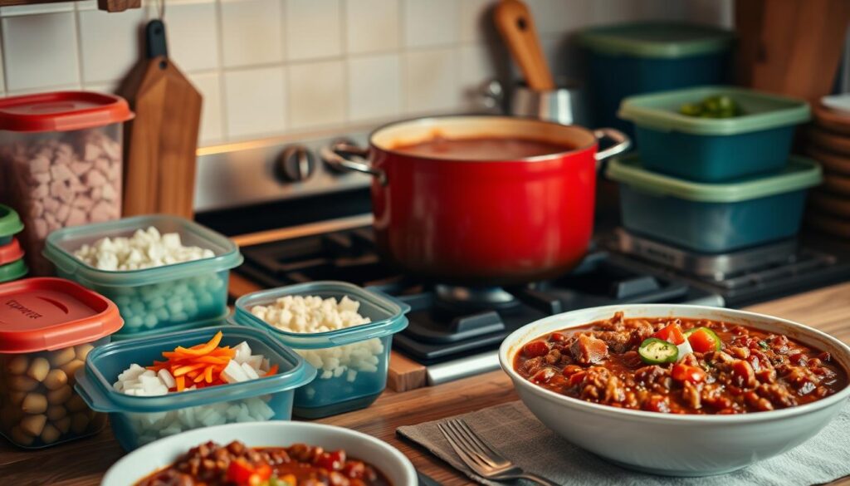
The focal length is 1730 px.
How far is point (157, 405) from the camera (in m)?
1.50
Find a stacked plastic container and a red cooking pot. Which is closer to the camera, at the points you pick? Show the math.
Stacked plastic container: at (714, 170), depth ≈ 200.8 cm
Red cooking pot: at (481, 199), depth ≈ 180.3 cm
Compare the depths: 180.3 < 200.8
Closer: red cooking pot
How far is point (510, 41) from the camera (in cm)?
221.1
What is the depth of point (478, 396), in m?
1.69
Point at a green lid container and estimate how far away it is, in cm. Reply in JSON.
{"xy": [715, 192], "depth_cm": 198.7}
